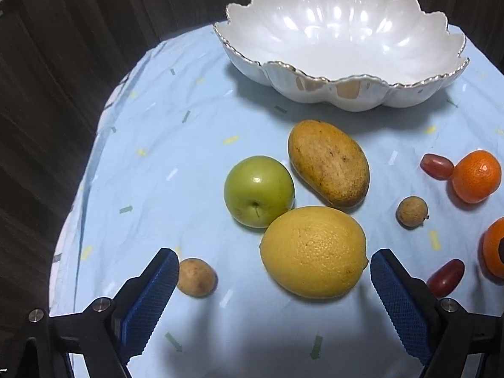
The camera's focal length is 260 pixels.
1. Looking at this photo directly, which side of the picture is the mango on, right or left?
right
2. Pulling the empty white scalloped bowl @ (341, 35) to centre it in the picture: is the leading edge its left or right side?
left
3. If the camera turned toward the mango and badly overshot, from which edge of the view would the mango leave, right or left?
left
